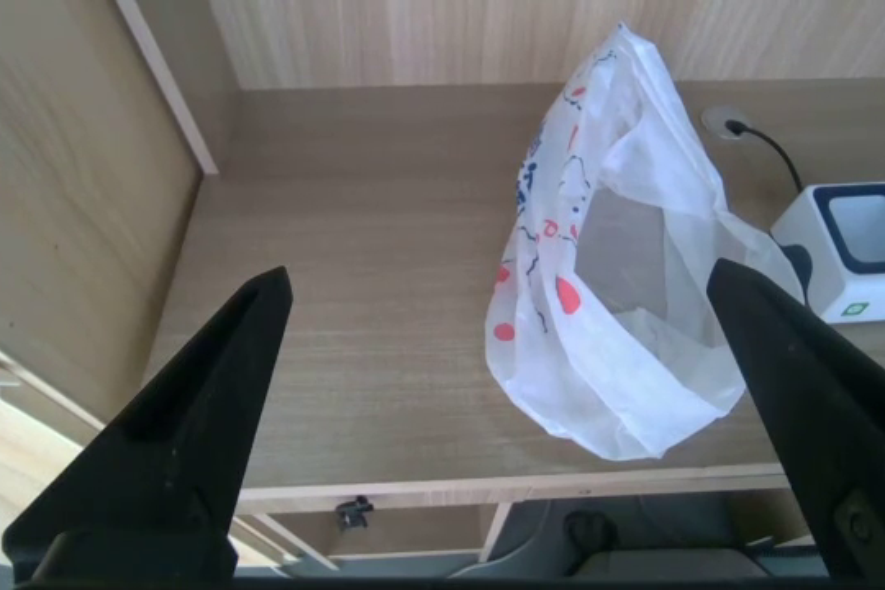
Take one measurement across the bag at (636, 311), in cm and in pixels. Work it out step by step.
True size ≈ 24.4 cm
Endpoints: (533, 146), (708, 425)
Apparent size = √((708 - 533)² + (425 - 146)²) = 329 px
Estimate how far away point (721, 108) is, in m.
0.60
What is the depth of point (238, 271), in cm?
47.3
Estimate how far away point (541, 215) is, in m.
0.39
